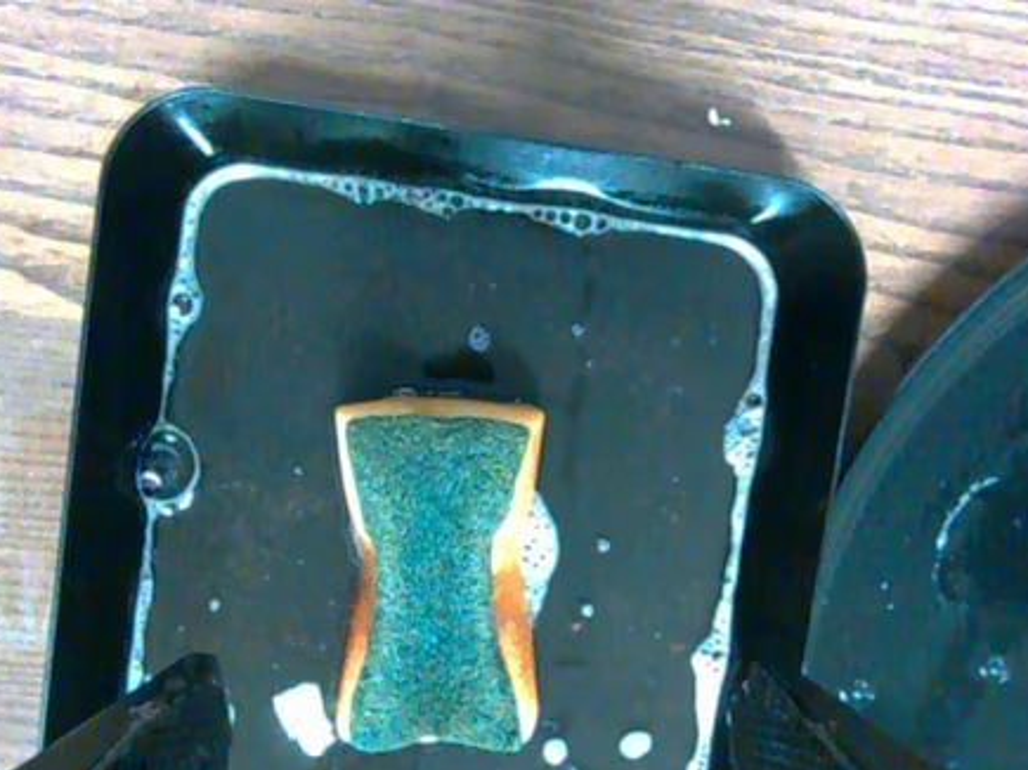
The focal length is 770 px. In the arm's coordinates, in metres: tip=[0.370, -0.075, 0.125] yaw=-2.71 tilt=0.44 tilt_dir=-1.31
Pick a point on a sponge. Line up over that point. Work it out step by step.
Sponge: at (440, 575)
Where the gripper would land: (448, 551)
Gap right in the image: about -0.002 m
Gap up in the image: about -0.006 m
Image right, in the arm's axes = (cos(yaw), sin(yaw)) = (cos(-2.71), sin(-2.71)) = (-0.908, -0.418)
Image up, in the arm's axes = (-sin(yaw), cos(yaw)) = (0.418, -0.908)
Move = gap right * image right + gap up * image up = -0.002 * (-0.908, -0.418) + (-0.006) * (0.418, -0.908) = (-0.001, 0.006) m
Target = tip + move = (0.370, -0.075) + (-0.001, 0.006) = (0.369, -0.069) m
Length of the move = sqrt((-0.001)^2 + 0.006^2) = 0.006 m
Lined up before moving (within 0.02 m)? 0.006 < 0.02, so yes
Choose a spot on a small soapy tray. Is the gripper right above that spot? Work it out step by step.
Small soapy tray: at (98, 426)
Where the gripper would land: (448, 551)
Gap right in the image: about -0.085 m
Gap up in the image: about 0.030 m
Image right, in the arm's axes = (cos(yaw), sin(yaw)) = (cos(-2.71), sin(-2.71)) = (-0.908, -0.418)
Image up, in the arm's axes = (-sin(yaw), cos(yaw)) = (0.418, -0.908)
Move = gap right * image right + gap up * image up = -0.085 * (-0.908, -0.418) + 0.030 * (0.418, -0.908) = (0.090, 0.008) m
Target = tip + move = (0.370, -0.075) + (0.090, 0.008) = (0.460, -0.067) m
Length of the move = sqrt(0.090^2 + 0.008^2) = 0.090 m
Lined up (within 0.02 m)? 0.090 >= 0.02, so no
